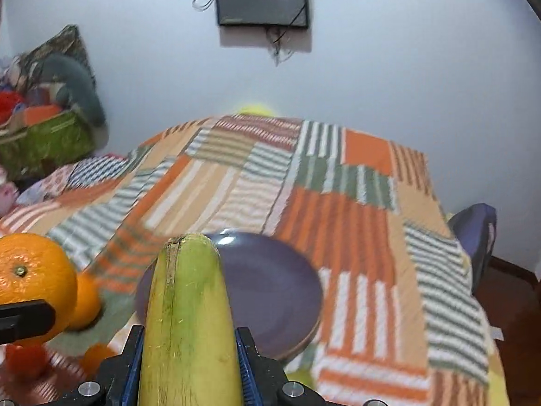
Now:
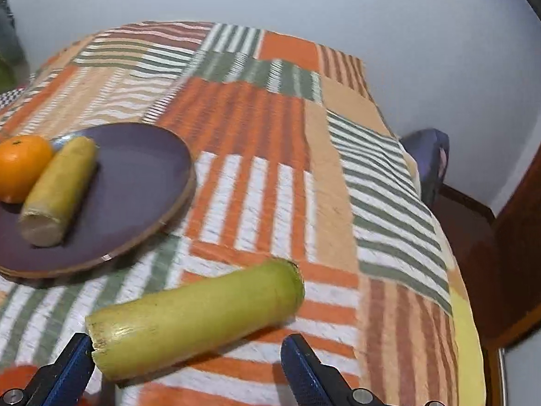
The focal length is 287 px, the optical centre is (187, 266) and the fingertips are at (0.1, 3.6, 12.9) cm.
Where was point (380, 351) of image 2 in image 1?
out of view
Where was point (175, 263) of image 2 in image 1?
[315, 362]
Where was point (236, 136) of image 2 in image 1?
[341, 251]
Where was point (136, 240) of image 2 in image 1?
[293, 349]
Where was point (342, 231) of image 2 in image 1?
[418, 335]
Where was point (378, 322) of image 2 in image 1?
[438, 400]
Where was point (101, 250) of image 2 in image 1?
[266, 351]
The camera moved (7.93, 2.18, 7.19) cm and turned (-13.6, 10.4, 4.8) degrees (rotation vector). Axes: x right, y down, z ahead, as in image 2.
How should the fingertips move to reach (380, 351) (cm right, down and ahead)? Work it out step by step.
In image 1: out of view, so can't triangulate
Depth by eye ≈ 14.1 cm
Right of the camera ≈ 11.8 cm
Down from the camera ≈ 5.2 cm
Offset = (right, down, depth) − fingertips = (11.8, 5.2, 14.1) − (0.1, 3.6, 12.9) = (11.7, 1.6, 1.2) cm
Between the fingers? no
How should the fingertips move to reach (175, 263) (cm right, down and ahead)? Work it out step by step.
In image 1: (315, 362)
Lens distortion: too large to triangulate
Depth by eye ≈ 17.9 cm
Right of the camera = (x − centre x) × depth / focal length = (175 − 187) × 17.9 / 287 = -0.7 cm
Down from the camera = (y − centre y) × depth / focal length = (263 − 266) × 17.9 / 287 = -0.2 cm
Offset = (right, down, depth) − fingertips = (-0.7, -0.2, 17.9) − (0.1, 3.6, 12.9) = (-0.8, -3.8, 5.0) cm
Between the fingers? no
